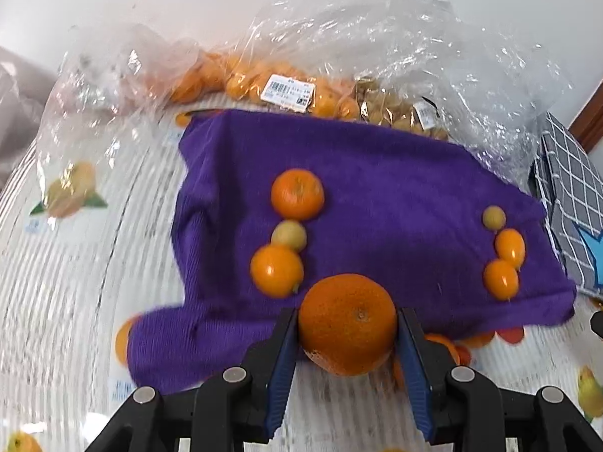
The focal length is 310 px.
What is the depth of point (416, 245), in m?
0.264
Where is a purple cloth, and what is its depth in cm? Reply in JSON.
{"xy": [378, 171], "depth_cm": 31.2}
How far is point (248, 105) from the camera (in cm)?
33.2
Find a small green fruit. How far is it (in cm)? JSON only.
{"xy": [493, 217], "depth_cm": 29.7}
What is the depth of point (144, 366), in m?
0.130
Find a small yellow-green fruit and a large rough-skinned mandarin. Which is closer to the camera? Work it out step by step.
Small yellow-green fruit: pixel (290, 234), depth ≈ 20.9 cm
Large rough-skinned mandarin: pixel (346, 330), depth ≈ 10.4 cm
Depths: 10.4 < 20.9
Closer to the camera: large rough-skinned mandarin
